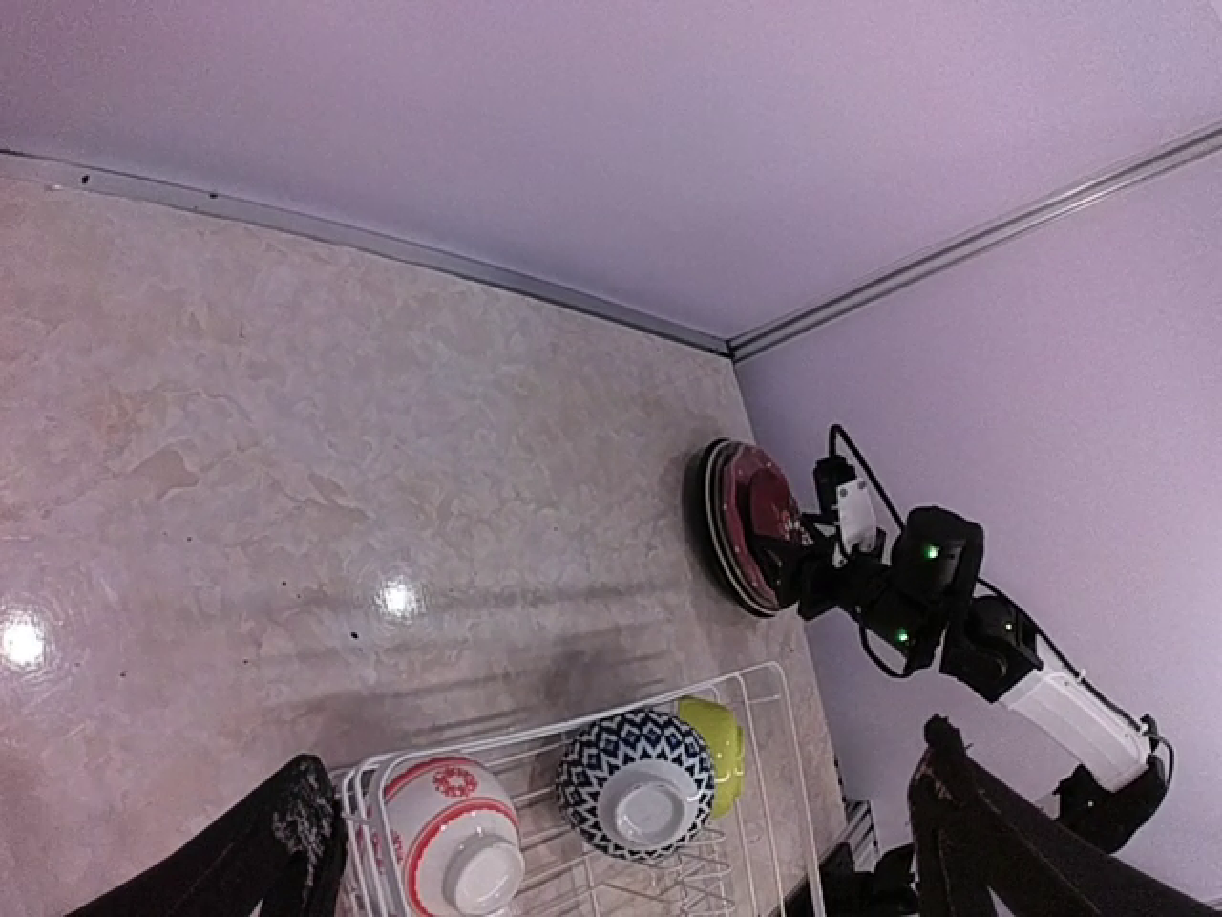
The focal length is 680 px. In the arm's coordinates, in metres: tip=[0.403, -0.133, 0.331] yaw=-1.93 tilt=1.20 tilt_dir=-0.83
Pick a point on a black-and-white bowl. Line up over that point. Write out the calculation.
Black-and-white bowl: at (634, 778)
Going straight down, the gripper lands at: (167, 767)
Offset right in the image ≈ 0.265 m
Offset up in the image ≈ 0.022 m
Image right, in the arm's axes = (cos(yaw), sin(yaw)) = (cos(-1.93), sin(-1.93)) = (-0.352, -0.936)
Image up, in the arm's axes = (-sin(yaw), cos(yaw)) = (0.936, -0.352)
Move = offset right · image right + offset up · image up = 0.265 · (-0.352, -0.936) + 0.022 · (0.936, -0.352) = (-0.073, -0.256) m
New position = tip + move = (0.403, -0.133) + (-0.073, -0.256) = (0.330, -0.389) m
Distance to move = √((-0.073)² + (-0.256)²) = 0.266 m
Lined up already (within 0.02 m)? 0.266 ≥ 0.02, so no
